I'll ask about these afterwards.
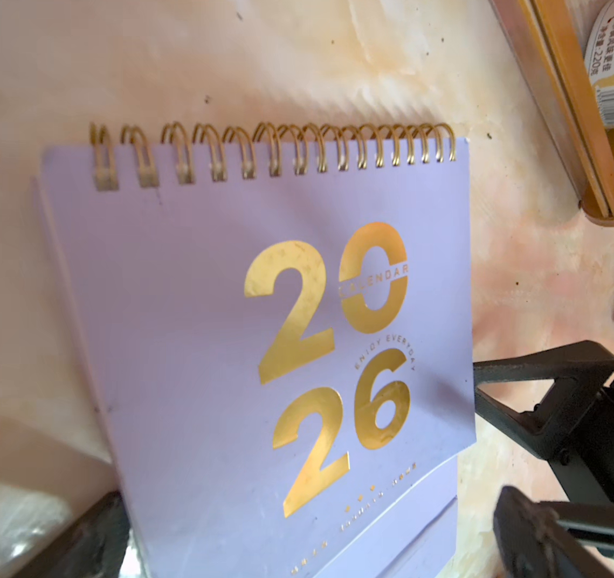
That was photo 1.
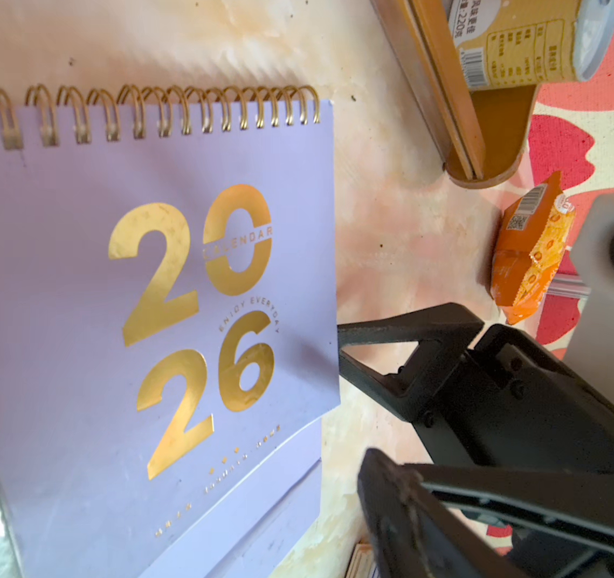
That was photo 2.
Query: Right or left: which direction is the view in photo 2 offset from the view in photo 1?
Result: right
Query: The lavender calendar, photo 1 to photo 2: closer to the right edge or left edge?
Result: left edge
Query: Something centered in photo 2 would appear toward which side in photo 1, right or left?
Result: right
